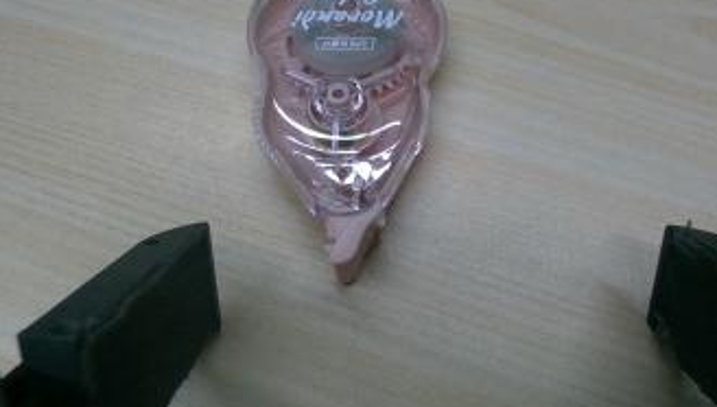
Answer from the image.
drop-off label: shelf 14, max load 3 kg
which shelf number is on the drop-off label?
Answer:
The label says shelf 14.
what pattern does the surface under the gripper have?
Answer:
light wood grain
Is the spot at pixel (624, 390) farther from the camera than the spot at pixel (248, 237), or is it the other way around?
Answer:
The spot at pixel (248, 237)
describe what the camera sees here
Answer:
A pink correction tape dispenser with a clear cover lies on a light wood-grain surface between two black gripper fingers.
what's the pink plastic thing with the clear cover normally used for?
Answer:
covering up writing mistakes
